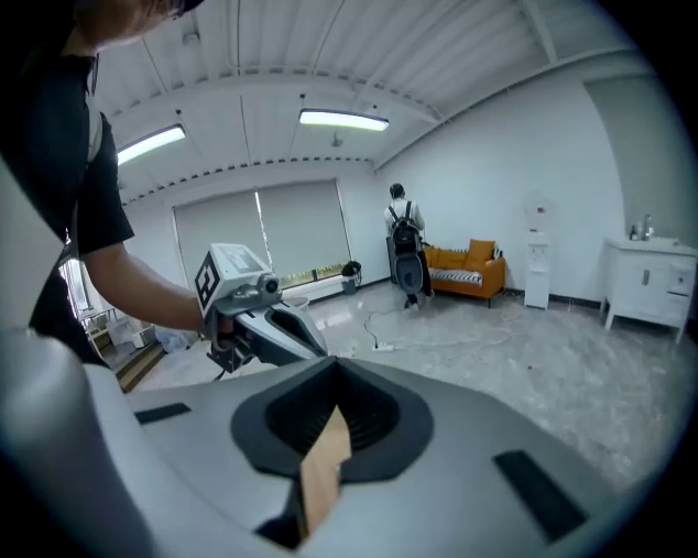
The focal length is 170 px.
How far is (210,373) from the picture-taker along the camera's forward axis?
1.44m

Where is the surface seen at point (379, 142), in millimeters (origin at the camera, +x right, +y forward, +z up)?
(630, 2708, 2693)

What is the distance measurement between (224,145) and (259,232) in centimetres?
169.8

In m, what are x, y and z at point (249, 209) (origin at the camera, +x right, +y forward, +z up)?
(-1.977, 2.838, 1.397)

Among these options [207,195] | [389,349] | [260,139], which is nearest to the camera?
[389,349]

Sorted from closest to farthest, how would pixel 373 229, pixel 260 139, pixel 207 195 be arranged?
pixel 260 139, pixel 207 195, pixel 373 229

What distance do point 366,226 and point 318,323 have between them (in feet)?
8.10

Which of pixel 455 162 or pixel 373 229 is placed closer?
pixel 455 162

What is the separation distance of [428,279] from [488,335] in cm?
113.6

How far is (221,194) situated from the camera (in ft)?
8.18

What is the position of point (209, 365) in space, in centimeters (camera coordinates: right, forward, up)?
(-179.6, 159.2, -114.5)

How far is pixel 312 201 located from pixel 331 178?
72.5 cm

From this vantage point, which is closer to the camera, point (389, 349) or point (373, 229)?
point (389, 349)

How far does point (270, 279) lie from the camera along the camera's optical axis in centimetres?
20.1

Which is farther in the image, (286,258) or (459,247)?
(286,258)

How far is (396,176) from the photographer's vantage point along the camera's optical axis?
10.458ft

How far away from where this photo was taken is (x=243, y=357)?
0.17 metres

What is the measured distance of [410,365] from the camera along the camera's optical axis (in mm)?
1261

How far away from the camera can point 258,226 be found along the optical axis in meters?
2.96

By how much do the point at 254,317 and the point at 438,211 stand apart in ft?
10.77

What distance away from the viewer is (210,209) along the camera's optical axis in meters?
2.50

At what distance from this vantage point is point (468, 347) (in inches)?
49.64

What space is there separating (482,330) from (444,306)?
2.439ft
